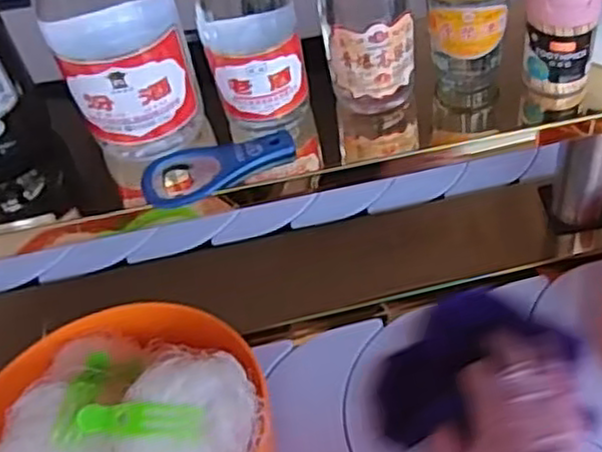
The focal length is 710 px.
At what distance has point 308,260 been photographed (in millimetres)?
689

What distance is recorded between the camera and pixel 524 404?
1.615ft

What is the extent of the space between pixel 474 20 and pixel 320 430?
1.072ft

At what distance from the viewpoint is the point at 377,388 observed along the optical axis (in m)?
0.57

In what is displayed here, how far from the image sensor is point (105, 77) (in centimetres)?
42.5

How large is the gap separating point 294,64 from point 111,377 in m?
0.26

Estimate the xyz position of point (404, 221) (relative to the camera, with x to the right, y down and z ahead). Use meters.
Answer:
(0.100, -0.005, 0.676)

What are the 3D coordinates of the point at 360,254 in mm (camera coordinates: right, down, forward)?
(59, 25, 682)

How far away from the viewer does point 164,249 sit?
2.310 feet

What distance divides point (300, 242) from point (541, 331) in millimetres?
242

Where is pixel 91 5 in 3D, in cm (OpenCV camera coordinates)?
(-11.6, -12.6, 41.5)

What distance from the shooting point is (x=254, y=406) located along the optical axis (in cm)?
48.6

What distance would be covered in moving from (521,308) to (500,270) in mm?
65

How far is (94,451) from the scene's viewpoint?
47.8 centimetres

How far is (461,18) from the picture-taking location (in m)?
0.42

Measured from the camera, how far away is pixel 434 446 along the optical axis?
1.716 ft
